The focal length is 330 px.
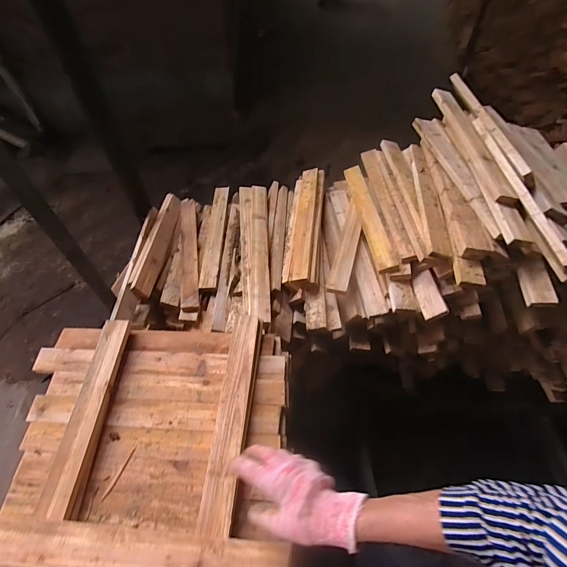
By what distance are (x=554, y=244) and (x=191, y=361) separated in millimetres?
784

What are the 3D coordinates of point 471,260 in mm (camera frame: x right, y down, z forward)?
(418, -51, 755)

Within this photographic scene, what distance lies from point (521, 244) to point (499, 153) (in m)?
0.274

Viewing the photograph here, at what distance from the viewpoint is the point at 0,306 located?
1.606 metres

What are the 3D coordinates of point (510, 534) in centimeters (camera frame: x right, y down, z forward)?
(20.1, 22.3, 29.6)

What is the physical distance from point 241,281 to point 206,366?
1.081 feet

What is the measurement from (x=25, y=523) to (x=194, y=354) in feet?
1.213

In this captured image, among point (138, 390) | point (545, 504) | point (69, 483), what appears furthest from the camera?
point (138, 390)

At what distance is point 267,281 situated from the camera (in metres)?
0.928

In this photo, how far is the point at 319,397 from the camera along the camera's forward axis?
1212 millimetres

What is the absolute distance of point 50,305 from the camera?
1593 mm

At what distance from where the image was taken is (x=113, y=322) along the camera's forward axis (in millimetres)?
724

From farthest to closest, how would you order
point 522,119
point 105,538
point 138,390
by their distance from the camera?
1. point 522,119
2. point 138,390
3. point 105,538

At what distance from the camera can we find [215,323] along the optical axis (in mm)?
933

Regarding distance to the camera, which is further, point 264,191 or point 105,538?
point 264,191

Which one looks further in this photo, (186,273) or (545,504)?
(186,273)

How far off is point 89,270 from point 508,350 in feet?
4.068

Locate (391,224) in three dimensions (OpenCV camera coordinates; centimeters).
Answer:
(29.8, -16.4, 93.4)

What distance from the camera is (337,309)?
0.883 m

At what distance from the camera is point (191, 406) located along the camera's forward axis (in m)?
0.645

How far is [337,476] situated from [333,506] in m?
0.864

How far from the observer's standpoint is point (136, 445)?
1.994 ft

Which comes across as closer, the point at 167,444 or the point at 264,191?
the point at 167,444
